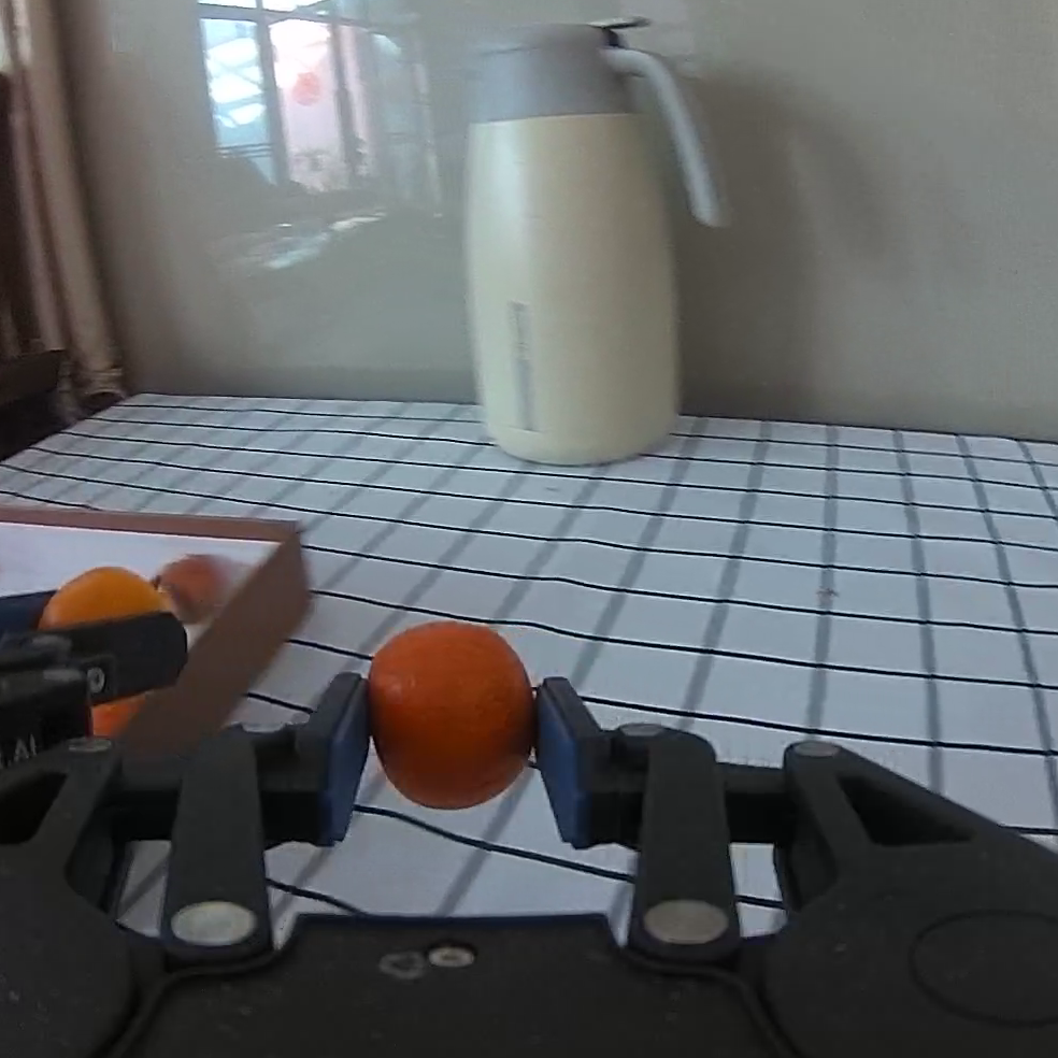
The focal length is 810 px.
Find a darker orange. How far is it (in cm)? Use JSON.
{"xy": [452, 714], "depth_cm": 12.7}
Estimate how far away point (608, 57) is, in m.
0.411
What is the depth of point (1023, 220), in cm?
42.5
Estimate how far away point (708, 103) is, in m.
0.496
